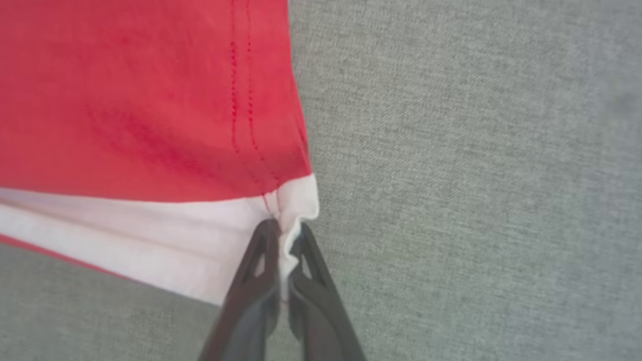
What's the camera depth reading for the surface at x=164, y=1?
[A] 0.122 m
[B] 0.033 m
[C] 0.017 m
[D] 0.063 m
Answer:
A
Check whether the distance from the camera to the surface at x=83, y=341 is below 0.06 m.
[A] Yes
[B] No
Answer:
B
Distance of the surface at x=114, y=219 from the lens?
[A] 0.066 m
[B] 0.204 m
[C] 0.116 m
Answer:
C
